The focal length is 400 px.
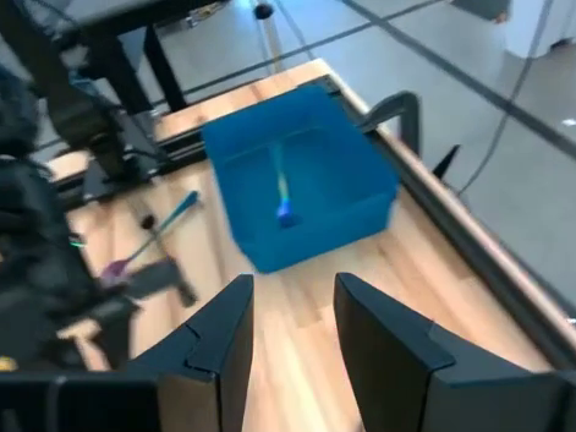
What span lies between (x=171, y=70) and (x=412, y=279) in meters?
1.358

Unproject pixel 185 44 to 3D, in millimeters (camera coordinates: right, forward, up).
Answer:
(-822, 3117, 1364)

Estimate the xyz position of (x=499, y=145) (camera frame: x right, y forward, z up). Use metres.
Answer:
(0.871, 1.698, 0.293)

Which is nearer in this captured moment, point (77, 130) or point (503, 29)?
point (77, 130)

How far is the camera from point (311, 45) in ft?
8.847

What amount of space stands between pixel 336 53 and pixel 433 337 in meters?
2.721

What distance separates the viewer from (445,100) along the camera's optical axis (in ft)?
6.495

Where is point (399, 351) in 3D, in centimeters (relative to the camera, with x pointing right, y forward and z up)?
(1.9, 7.0, -2.4)

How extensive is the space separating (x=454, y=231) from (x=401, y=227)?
0.057 meters

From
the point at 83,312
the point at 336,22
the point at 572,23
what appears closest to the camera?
the point at 83,312

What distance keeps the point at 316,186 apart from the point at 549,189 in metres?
1.320

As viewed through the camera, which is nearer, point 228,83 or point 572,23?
point 572,23

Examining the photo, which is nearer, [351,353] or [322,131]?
[351,353]

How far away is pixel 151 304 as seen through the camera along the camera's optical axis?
45.8 cm

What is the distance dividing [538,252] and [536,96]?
90.0 cm

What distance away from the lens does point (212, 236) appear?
51.4 centimetres

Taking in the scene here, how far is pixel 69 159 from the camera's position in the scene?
729mm

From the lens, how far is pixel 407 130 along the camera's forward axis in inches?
23.46

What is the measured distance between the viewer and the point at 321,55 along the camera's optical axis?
257.9 cm

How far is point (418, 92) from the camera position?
2.074m

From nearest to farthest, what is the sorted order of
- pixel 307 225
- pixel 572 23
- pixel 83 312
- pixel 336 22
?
pixel 83 312 → pixel 307 225 → pixel 572 23 → pixel 336 22

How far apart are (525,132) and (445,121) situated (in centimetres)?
32.1

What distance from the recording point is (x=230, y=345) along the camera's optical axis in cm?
6.6
